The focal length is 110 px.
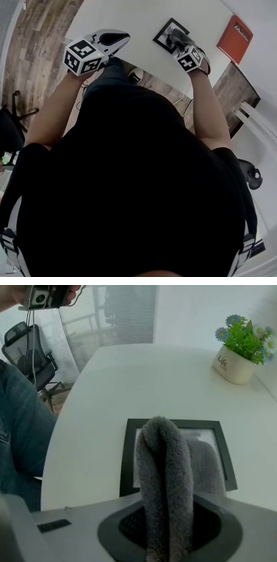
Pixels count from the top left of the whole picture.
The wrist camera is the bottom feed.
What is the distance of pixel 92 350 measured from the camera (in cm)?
142.1

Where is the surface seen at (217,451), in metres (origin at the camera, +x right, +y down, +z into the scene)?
(0.113, 0.041, 0.131)

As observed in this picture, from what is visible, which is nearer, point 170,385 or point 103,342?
point 170,385

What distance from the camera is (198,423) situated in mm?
160

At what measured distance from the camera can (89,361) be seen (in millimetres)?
337

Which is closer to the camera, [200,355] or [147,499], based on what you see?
[147,499]

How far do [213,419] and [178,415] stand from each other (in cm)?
6.8

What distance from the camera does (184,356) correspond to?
12.57 inches

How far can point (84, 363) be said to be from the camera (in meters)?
1.539

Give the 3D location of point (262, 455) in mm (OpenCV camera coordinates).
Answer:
(219, 56, 113)

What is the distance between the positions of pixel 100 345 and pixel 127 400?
1603mm

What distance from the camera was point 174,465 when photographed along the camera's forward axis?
6.2cm

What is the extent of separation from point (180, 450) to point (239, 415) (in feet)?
0.697

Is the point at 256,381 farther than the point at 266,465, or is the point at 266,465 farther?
the point at 256,381

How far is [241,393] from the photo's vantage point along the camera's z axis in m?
0.207

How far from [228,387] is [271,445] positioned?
18.0 centimetres

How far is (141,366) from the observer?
11.27 inches
